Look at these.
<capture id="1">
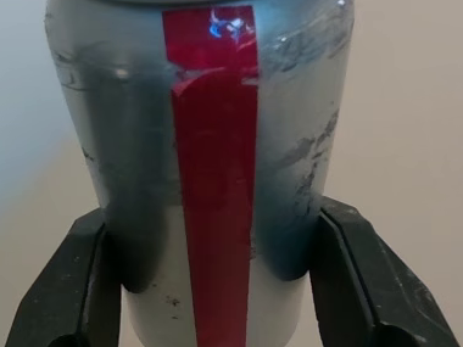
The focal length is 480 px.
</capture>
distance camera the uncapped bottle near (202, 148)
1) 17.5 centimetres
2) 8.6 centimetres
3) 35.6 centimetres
2)
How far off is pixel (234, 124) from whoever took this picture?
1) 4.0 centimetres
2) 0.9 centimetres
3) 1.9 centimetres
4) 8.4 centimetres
4)
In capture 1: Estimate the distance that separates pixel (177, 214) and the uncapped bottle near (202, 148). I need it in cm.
1.8 centimetres
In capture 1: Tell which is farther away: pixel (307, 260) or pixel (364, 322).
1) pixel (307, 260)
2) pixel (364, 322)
1)
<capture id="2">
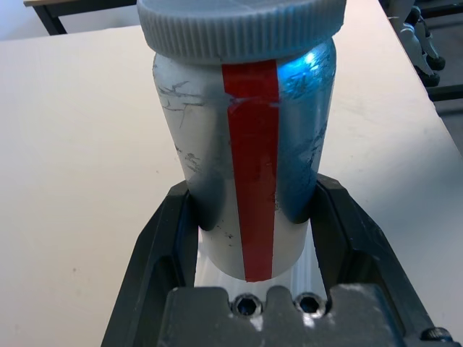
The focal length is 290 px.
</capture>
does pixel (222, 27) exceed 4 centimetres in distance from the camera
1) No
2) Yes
2)
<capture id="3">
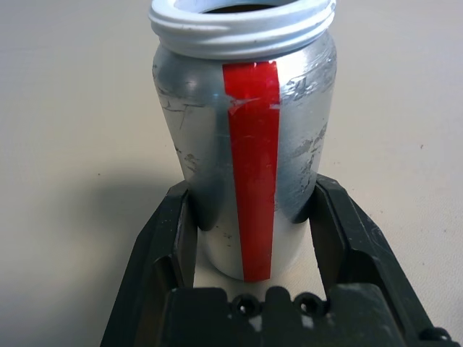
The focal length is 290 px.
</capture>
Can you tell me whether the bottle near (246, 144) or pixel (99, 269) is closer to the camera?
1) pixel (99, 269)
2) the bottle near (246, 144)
2)
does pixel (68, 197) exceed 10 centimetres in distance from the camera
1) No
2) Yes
2)
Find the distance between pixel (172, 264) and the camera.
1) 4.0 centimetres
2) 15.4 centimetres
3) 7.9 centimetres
3)
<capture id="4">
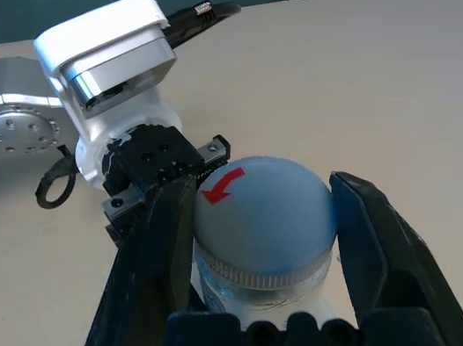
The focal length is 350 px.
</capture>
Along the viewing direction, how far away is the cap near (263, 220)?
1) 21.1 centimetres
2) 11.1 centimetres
2)
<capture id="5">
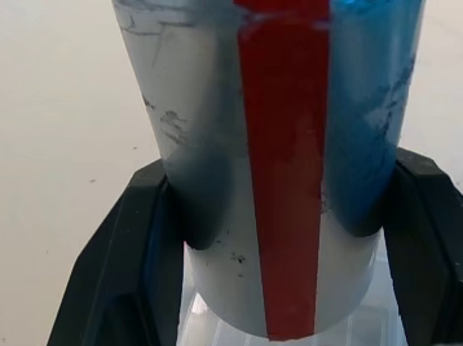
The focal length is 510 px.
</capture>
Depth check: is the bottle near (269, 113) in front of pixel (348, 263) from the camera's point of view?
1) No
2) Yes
2)
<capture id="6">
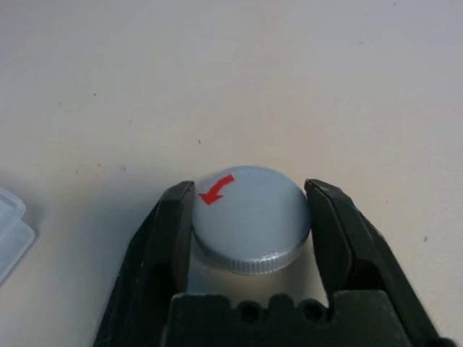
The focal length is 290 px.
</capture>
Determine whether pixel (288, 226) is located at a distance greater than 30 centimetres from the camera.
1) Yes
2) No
2)
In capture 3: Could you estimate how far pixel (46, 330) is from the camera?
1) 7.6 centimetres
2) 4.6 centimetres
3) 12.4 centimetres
3)
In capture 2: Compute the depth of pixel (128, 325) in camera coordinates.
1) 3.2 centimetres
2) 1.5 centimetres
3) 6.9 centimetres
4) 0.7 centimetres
3)
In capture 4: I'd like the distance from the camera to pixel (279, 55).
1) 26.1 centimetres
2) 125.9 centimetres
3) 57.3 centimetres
3)
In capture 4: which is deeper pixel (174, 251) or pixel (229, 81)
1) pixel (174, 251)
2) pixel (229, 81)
2)
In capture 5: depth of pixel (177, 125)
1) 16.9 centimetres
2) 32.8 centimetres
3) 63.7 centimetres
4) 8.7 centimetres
4)
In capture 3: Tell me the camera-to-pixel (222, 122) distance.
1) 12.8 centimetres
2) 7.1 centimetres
2)
